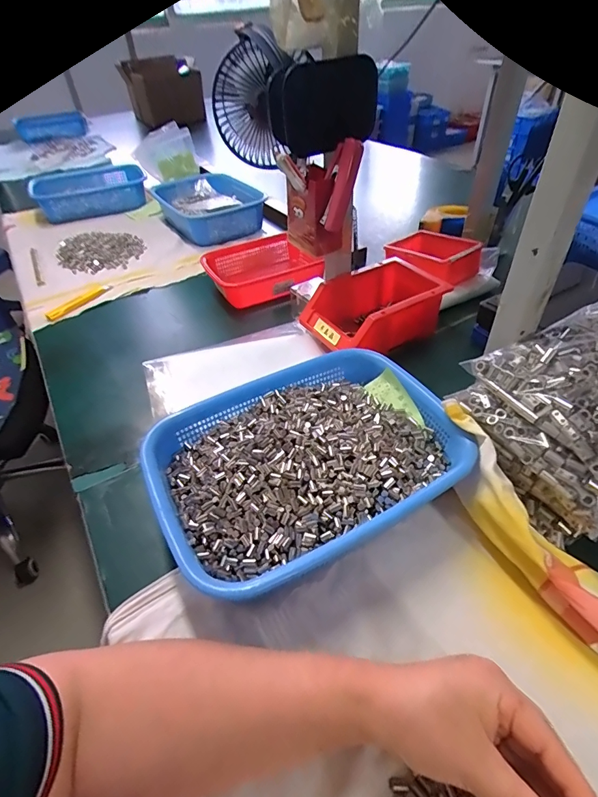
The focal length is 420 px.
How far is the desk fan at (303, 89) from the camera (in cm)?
51.8
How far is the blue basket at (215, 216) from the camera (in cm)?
98.7
